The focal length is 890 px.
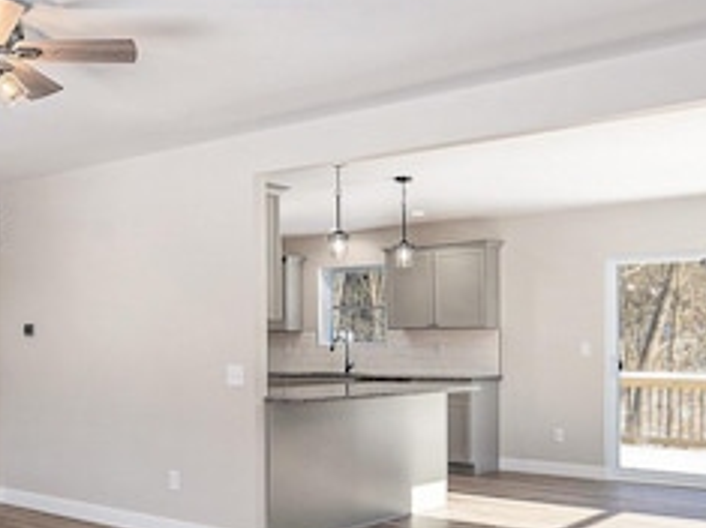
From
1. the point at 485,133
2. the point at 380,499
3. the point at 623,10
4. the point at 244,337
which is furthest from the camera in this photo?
the point at 380,499

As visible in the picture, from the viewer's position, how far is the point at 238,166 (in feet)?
17.9

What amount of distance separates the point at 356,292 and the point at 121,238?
4.58 metres

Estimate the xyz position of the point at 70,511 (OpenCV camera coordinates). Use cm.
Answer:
(-205, 181, 609)

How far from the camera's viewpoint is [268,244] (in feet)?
18.2

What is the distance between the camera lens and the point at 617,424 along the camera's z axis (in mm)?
8807

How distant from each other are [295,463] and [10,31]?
3.44 m

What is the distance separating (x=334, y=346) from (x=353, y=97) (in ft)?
18.9

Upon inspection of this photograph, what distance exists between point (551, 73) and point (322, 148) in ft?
4.22

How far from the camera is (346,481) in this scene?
6105 millimetres

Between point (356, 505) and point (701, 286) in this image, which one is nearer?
point (356, 505)

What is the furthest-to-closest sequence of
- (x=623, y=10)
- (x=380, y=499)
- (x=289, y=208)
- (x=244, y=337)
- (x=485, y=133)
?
(x=289, y=208) > (x=380, y=499) > (x=244, y=337) > (x=485, y=133) > (x=623, y=10)

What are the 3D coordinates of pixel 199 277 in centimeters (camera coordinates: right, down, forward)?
(-99, 9, 558)

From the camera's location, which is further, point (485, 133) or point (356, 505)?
point (356, 505)

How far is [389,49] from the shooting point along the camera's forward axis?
13.0ft

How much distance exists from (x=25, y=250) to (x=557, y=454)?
17.9 ft

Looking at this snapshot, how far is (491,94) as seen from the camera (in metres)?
4.51

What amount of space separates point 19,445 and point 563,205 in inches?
212

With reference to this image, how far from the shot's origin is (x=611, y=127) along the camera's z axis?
569 cm

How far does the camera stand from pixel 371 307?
10.2 meters

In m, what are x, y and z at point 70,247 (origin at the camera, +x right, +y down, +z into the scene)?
(-2.08, -0.13, 6.28)

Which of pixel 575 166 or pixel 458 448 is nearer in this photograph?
pixel 575 166

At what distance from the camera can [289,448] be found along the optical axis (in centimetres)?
559
